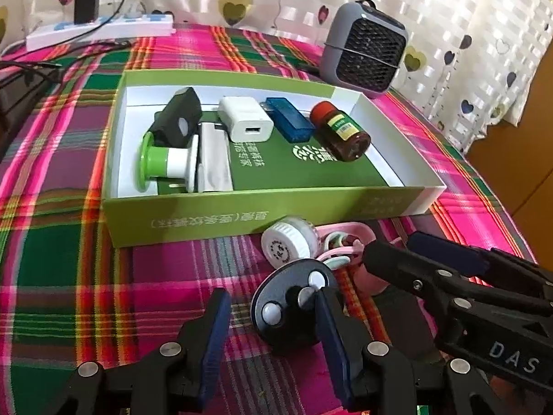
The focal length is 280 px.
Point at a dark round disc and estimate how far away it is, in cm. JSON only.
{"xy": [294, 310], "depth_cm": 11.8}
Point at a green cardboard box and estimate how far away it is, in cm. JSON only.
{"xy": [226, 214], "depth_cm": 13.5}
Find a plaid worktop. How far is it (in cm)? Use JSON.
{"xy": [43, 278], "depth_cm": 10.4}
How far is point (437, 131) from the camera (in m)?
0.41
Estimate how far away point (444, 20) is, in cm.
47.5
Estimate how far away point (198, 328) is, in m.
0.09
